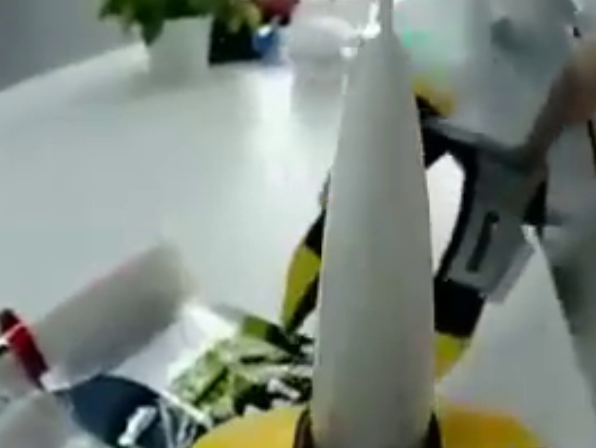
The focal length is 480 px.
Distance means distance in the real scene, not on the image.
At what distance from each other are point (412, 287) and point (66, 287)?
11.58 inches

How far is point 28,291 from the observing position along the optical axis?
0.31 metres

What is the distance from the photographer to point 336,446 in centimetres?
9.3

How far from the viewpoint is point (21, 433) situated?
7.09 inches

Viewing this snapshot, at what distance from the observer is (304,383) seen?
0.23m

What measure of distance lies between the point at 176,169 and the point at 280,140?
13.4 centimetres

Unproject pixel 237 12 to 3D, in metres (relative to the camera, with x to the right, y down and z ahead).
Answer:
(-0.139, -0.452, 0.952)

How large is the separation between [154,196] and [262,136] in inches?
7.56

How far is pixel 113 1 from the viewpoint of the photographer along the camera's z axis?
0.87 meters

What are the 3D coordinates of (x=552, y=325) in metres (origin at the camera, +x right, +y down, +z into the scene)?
(0.152, 0.063, 0.255)

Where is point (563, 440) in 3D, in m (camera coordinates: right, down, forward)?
(0.122, 0.104, 0.183)

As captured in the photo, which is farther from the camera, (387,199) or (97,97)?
(97,97)

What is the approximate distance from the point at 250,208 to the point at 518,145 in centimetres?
27.7

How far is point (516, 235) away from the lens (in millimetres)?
184

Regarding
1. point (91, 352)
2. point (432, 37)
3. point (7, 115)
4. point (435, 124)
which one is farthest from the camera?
point (7, 115)

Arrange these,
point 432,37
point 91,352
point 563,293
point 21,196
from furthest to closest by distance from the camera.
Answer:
point 21,196 > point 563,293 > point 91,352 > point 432,37

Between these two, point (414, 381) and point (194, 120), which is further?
point (194, 120)

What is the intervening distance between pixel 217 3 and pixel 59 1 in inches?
78.17

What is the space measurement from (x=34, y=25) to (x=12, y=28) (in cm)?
18.1

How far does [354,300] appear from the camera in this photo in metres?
0.09

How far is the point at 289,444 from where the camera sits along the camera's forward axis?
0.09 m

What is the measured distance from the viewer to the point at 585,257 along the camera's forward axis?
0.27 meters
